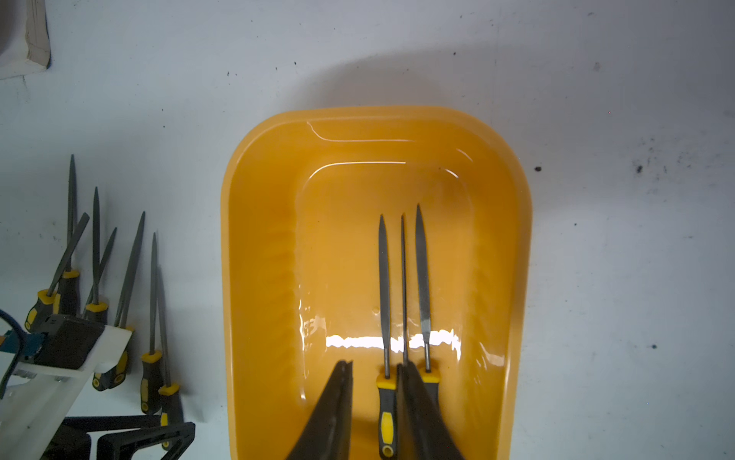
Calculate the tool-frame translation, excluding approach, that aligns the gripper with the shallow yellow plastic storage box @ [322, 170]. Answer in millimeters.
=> left by 38 and up by 36
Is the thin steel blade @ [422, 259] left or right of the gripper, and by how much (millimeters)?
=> right by 39
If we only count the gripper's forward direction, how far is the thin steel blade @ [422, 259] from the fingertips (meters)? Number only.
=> 0.100
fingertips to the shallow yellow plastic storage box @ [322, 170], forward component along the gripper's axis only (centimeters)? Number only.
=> 13.8
